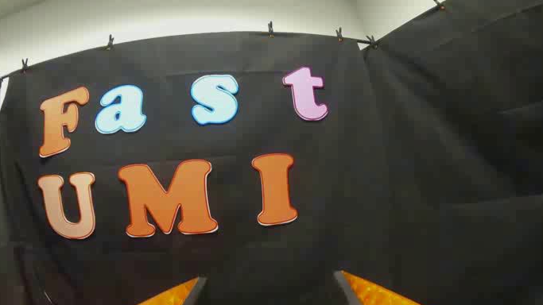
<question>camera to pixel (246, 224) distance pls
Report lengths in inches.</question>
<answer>38.7 in</answer>
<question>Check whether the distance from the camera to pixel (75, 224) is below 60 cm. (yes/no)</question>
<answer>No</answer>
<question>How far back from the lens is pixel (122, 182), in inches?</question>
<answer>35.0 in</answer>
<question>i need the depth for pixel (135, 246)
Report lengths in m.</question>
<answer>0.851 m</answer>
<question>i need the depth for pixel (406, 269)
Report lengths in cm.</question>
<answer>97.5 cm</answer>
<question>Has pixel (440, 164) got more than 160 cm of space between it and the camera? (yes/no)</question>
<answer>No</answer>
